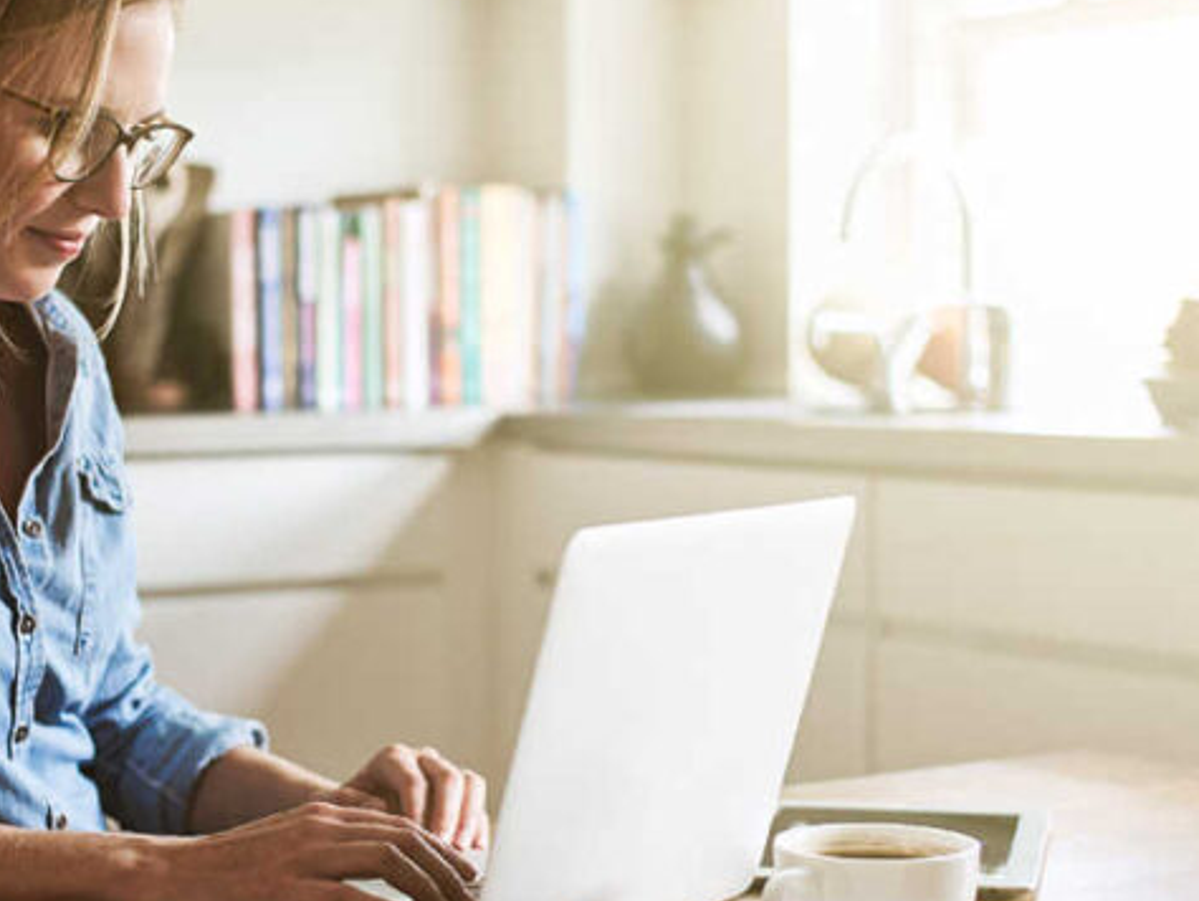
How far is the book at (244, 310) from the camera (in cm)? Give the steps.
Endpoints: (242, 208), (246, 413)
True size ≈ 31.6 cm
Size in the image = sqrt((246 - 242)^2 + (413 - 208)^2) = 205 px
Focal length ≈ 2340 px
Distance = focal length * true size / size in the image = 2340 * 31.6 / 205 = 360.7 cm
